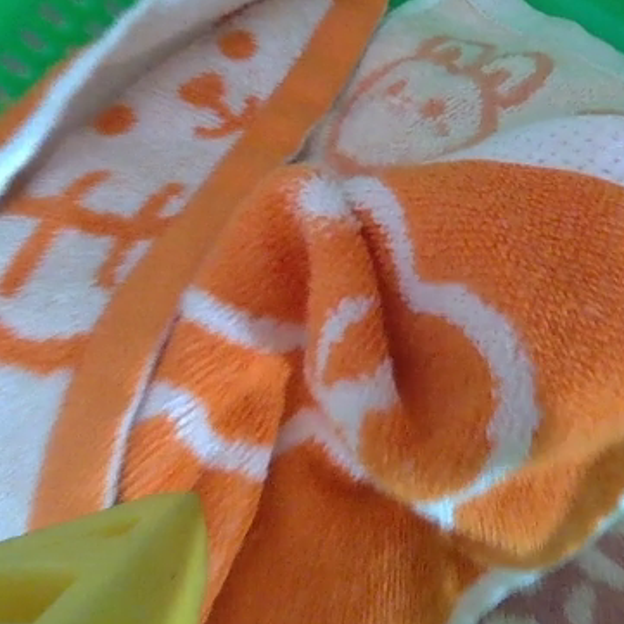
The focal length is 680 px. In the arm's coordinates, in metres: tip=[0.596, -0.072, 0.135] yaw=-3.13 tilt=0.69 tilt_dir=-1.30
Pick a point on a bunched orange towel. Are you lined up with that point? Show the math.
Bunched orange towel: pixel (547, 308)
Going straight down, the gripper lands at: (435, 508)
Offset right in the picture ~ 0.018 m
Offset up in the picture ~ 0.032 m
Picture right, in the arm's axes = (cos(yaw), sin(yaw)) = (cos(-3.13), sin(-3.13)) = (-1.000, -0.012)
Picture up, in the arm's axes = (-sin(yaw), cos(yaw)) = (0.012, -1.000)
Move = offset right * picture right + offset up * picture up = 0.018 * (-1.000, -0.012) + 0.032 * (0.012, -1.000) = (-0.018, -0.032) m
Target = tip + move = (0.596, -0.072) + (-0.018, -0.032) = (0.578, -0.104) m
Length of the move = sqrt((-0.018)**2 + (-0.032)**2) = 0.037 m
Lined up (within 0.02 m)? 0.037 >= 0.02, so no
